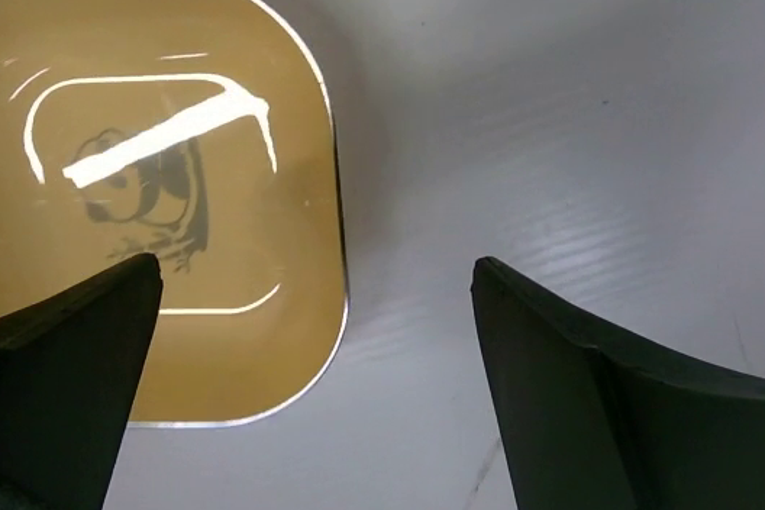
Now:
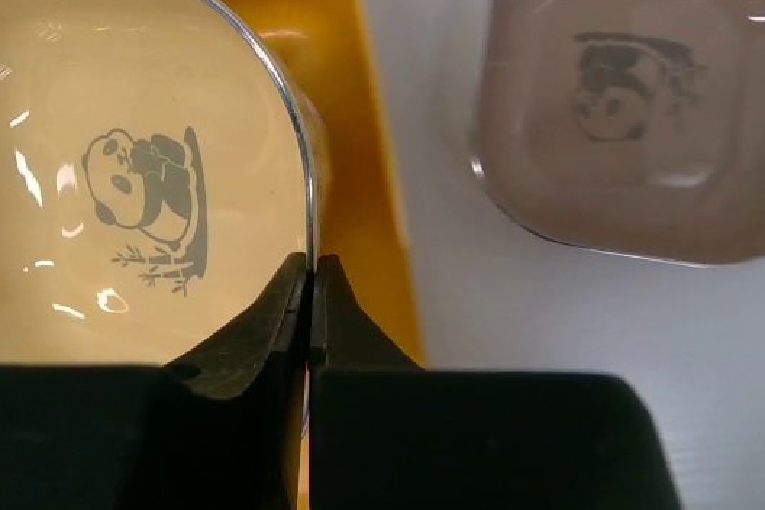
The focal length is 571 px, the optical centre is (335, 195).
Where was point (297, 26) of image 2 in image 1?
out of view
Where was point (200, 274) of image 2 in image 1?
moved
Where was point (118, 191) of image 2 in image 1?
moved
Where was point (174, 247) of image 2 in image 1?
moved
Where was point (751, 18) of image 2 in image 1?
out of view
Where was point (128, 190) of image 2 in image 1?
moved
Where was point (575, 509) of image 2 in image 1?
on the gripper
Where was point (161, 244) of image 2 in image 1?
moved
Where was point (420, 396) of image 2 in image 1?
on the gripper
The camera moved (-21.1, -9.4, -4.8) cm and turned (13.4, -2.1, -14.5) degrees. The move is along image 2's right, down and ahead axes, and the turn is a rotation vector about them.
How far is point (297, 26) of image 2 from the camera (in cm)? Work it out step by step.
In image 1: out of view, so can't triangulate
Depth ≈ 26.8 cm
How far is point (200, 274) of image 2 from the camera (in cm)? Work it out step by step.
In image 1: it moved, so can't triangulate
Depth ≈ 17.9 cm
